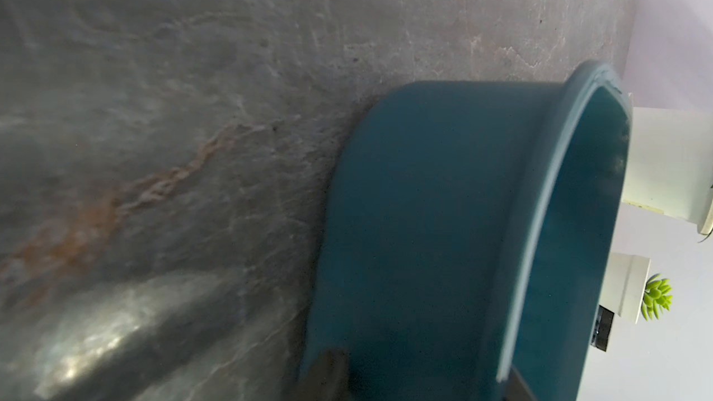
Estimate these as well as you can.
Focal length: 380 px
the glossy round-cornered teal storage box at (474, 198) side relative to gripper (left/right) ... right
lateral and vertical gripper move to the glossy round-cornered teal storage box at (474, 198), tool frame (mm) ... right by 16, then up by 42
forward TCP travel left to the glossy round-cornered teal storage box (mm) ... 8
